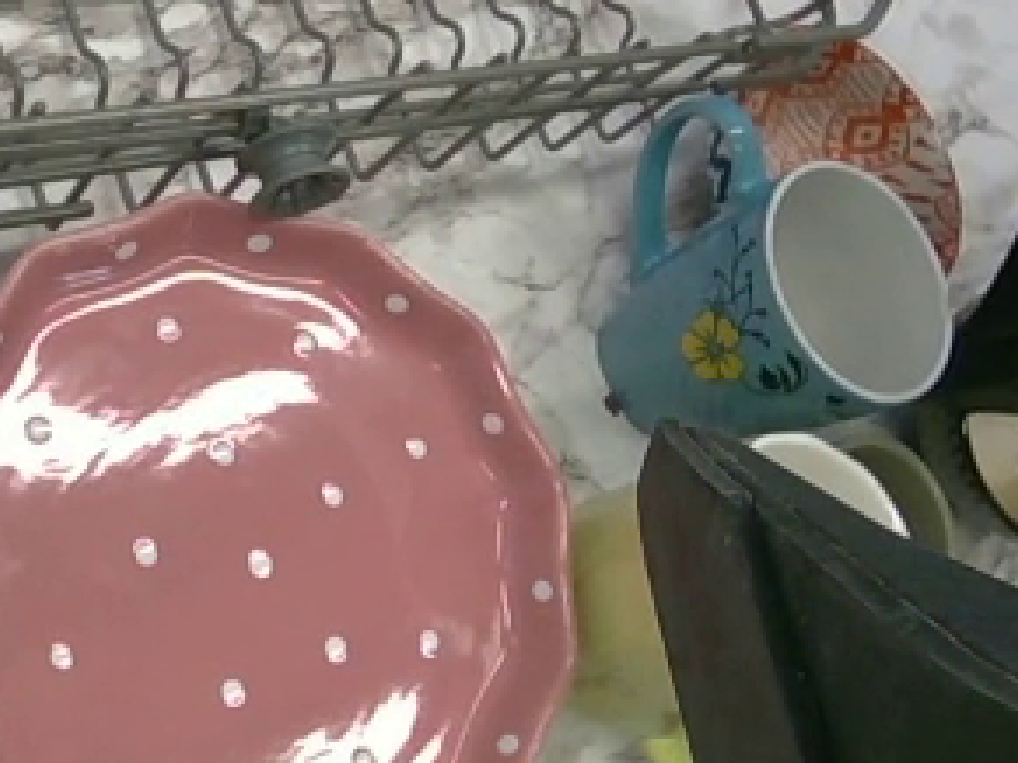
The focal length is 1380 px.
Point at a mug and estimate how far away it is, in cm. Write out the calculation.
Pixel: (820, 274)
Edges: (631, 266), (939, 266)
Apparent span = 939 - 631 = 308 px
Real span ~ 10.5 cm
Distance = focal length * real span / apparent span = 1380 * 10.5 / 308 = 47.0 cm
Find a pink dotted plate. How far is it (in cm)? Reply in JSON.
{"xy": [239, 642], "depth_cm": 36.4}
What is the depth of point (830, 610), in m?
0.101
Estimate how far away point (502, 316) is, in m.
0.502
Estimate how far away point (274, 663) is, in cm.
36.6
